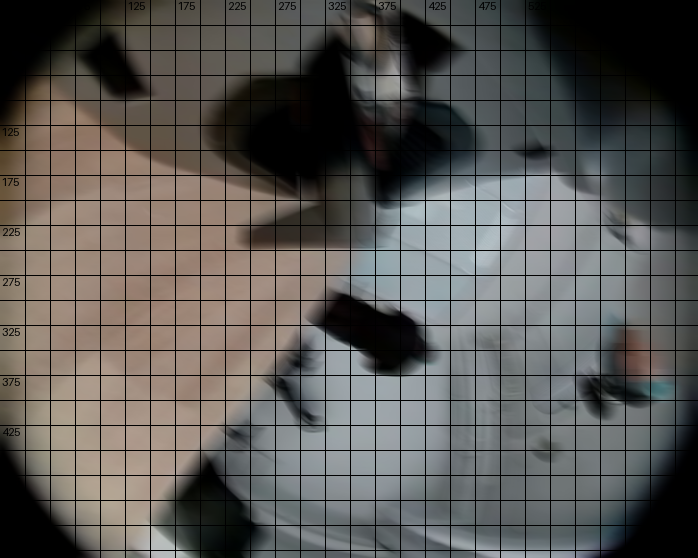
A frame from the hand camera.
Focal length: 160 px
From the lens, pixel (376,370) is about 1.24 meters away.
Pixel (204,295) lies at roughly 0.12 meters from the camera.
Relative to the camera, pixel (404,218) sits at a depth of 2.15 meters.
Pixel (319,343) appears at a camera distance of 2.09 meters.
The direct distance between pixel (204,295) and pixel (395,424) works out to 2.37 meters.
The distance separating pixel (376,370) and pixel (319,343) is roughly 1.06 meters.
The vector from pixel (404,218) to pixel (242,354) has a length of 2.37 meters.
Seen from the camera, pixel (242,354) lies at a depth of 0.21 meters.
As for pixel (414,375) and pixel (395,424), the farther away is pixel (414,375).
